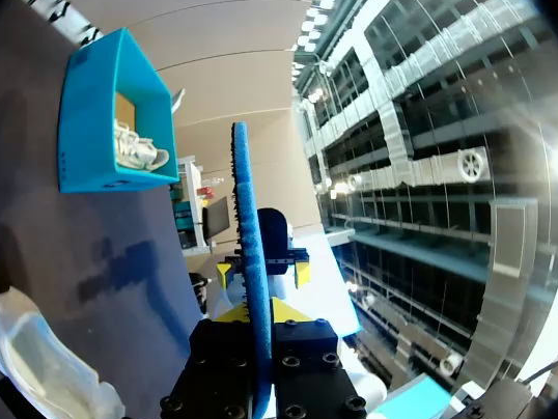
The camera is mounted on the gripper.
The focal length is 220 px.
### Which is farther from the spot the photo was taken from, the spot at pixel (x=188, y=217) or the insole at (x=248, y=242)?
the spot at pixel (x=188, y=217)

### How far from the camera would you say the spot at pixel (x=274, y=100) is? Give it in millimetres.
2483 millimetres

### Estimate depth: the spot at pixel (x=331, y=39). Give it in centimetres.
518.3 centimetres

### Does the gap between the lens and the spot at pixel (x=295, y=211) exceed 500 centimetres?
nope

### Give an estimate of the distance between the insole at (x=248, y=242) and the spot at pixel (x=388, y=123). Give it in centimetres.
563.7 centimetres

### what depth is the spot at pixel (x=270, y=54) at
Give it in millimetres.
1933 millimetres

